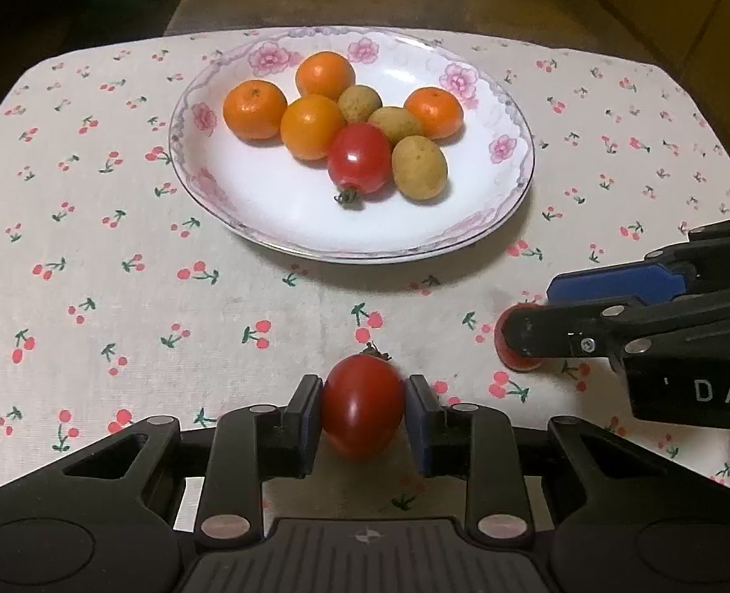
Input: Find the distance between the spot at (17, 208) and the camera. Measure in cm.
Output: 21.3 centimeters.
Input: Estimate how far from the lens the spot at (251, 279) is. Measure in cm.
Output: 20.9 centimeters.
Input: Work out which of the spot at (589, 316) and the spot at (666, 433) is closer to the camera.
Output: The spot at (589, 316).
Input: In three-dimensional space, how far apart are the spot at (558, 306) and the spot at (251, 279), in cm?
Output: 13.2 centimeters.
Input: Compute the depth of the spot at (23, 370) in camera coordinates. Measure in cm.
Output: 17.1 centimeters.
